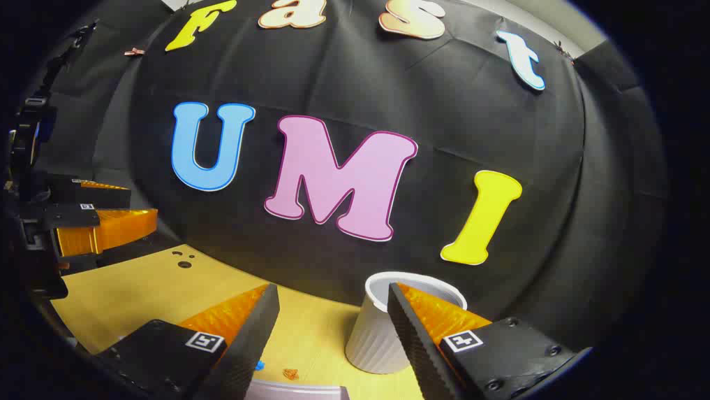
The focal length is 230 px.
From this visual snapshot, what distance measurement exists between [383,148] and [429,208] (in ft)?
0.637

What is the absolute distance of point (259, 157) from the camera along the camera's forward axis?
54.0 centimetres

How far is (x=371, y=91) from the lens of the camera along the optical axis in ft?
1.521

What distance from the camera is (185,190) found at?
0.595 metres

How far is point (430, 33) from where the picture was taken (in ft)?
1.303

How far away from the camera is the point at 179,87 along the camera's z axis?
49.3 centimetres

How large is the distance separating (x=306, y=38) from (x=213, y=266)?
2.883 ft

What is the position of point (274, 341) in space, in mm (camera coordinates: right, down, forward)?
(-182, 394, 412)

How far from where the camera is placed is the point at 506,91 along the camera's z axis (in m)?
0.413

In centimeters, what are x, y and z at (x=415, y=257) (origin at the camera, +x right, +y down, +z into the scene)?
(16.3, 17.5, 56.6)

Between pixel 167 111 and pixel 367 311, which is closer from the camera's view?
pixel 367 311

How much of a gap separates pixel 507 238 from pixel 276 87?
2.546ft

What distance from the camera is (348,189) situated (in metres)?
0.529

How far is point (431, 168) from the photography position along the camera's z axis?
0.495 meters

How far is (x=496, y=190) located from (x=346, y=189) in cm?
37.9

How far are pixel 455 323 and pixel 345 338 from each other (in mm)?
536

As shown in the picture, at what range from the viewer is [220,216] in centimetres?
61.1

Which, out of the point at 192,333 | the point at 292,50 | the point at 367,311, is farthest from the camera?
the point at 292,50

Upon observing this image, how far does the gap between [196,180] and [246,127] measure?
26.6cm

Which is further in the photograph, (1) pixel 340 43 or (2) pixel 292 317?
(2) pixel 292 317

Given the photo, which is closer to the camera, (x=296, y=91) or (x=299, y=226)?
(x=296, y=91)

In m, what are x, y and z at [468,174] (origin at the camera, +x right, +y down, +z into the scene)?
(0.275, -0.066, 0.486)

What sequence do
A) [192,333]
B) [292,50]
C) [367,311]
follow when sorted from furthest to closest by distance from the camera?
[292,50] > [367,311] > [192,333]
